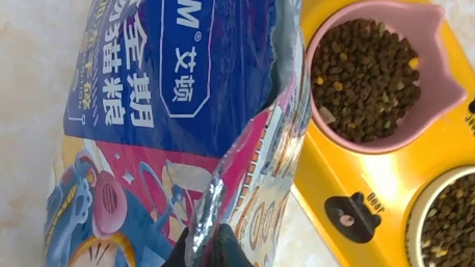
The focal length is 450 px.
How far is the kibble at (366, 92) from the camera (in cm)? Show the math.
Actual size ≈ 10.8 cm
Edges: (360, 20), (370, 141)
Size in pixels = √((370 − 360)² + (141 − 20)²) = 121 px
Depth = focal length × actual size / size in pixels = 450 × 10.8 / 121 = 40.2 cm
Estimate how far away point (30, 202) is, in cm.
40.2
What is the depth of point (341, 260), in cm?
43.6
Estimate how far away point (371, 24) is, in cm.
39.8
